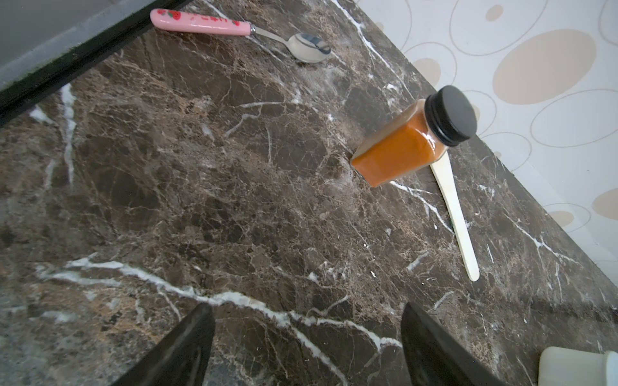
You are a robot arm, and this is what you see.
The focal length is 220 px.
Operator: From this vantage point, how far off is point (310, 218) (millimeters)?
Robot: about 208 mm
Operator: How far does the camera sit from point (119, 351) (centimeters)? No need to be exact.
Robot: about 13 cm
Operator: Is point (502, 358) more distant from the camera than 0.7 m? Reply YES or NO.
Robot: NO
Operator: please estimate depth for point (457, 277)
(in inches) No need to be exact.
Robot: about 11 in
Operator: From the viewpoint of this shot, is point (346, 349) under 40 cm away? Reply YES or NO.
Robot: YES
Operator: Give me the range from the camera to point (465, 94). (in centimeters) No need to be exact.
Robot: about 39 cm
